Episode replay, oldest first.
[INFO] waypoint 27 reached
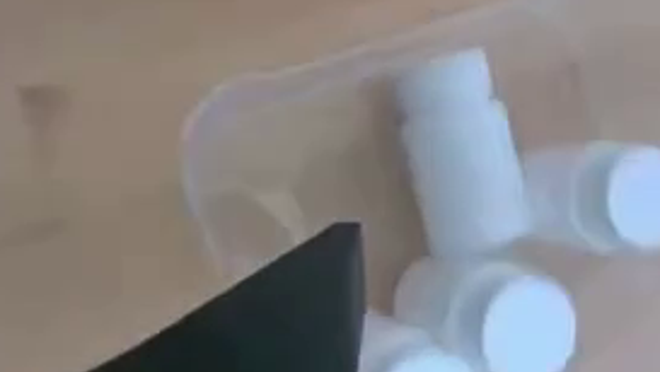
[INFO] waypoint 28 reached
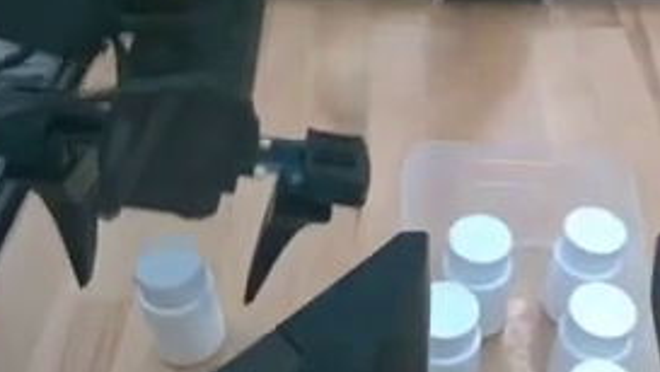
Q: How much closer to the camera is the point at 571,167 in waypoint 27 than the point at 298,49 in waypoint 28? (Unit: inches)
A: 16.0
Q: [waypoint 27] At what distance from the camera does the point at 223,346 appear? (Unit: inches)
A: 3.0
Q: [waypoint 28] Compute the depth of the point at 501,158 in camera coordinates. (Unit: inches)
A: 22.8
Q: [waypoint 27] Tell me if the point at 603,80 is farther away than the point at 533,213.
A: yes
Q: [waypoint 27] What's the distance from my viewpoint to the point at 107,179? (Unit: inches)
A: 11.4
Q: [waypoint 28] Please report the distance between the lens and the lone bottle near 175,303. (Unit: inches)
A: 17.4
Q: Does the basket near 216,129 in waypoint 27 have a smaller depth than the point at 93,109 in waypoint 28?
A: yes
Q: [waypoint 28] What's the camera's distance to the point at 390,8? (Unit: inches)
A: 29.1
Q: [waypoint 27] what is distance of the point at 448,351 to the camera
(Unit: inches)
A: 10.3
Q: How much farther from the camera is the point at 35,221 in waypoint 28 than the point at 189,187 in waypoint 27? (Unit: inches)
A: 10.8
